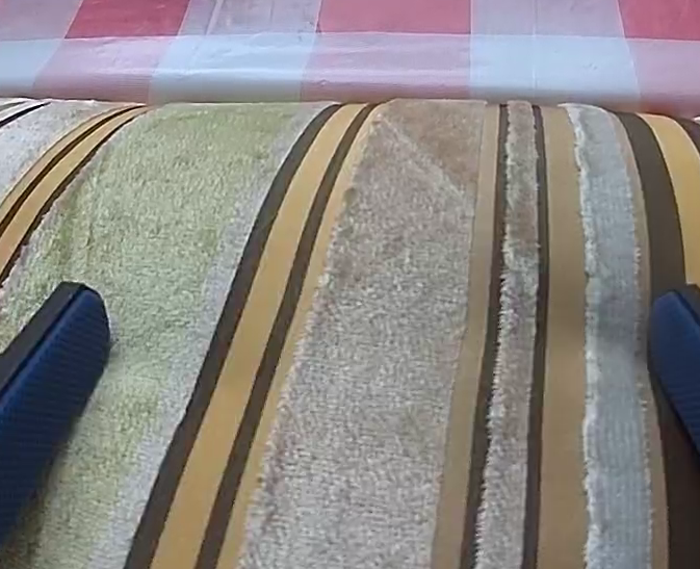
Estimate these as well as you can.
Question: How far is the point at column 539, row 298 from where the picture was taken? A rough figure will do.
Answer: Roughly 0.11 meters.

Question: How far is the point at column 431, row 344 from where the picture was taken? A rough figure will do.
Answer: Roughly 0.11 meters.

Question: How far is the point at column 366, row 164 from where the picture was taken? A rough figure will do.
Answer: Roughly 0.14 meters.

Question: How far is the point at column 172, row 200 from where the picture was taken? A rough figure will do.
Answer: Roughly 0.14 meters.

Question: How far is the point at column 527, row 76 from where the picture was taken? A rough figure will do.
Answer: Roughly 0.20 meters.

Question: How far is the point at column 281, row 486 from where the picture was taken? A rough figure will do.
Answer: Roughly 0.10 meters.

